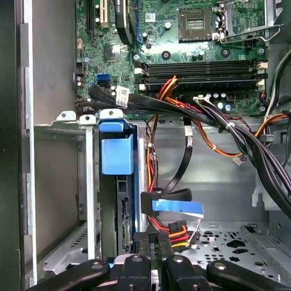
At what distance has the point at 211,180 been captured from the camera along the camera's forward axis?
1.065 ft

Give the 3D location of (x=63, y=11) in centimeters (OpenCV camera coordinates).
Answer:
(-9.9, -16.2, 28.7)

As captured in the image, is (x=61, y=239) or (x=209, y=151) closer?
(x=61, y=239)

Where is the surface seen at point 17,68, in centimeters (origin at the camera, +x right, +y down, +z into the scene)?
(-9.0, -5.4, 16.5)

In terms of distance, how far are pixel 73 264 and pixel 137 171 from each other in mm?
94

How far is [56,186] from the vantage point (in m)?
0.257

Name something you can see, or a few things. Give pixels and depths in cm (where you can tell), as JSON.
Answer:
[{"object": "black cable", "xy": [151, 102]}, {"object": "white tag", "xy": [122, 93], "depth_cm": 24.0}]

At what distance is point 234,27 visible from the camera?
30.6cm

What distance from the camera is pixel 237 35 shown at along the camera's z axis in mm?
297

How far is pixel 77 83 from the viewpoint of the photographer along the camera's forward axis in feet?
1.021

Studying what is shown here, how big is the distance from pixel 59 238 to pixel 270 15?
0.346m

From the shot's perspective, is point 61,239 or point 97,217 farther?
point 61,239

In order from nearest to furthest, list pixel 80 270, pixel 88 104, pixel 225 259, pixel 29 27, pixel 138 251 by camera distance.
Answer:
pixel 80 270 → pixel 138 251 → pixel 29 27 → pixel 225 259 → pixel 88 104

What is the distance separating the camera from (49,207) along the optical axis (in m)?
0.236

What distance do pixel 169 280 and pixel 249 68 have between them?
0.907 feet

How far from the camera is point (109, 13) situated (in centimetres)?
31.2

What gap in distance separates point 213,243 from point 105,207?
15.8cm

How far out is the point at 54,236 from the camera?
24.1 cm
